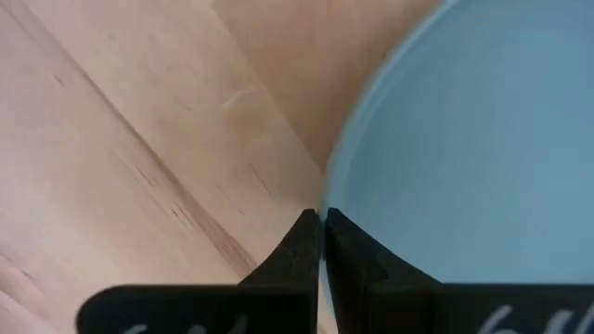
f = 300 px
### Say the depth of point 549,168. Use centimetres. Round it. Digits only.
12

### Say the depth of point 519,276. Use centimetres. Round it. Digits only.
14

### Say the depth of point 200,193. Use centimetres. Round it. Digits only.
12

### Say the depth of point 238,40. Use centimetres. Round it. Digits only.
10

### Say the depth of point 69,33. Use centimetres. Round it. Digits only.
10

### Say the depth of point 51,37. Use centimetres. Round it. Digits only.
10

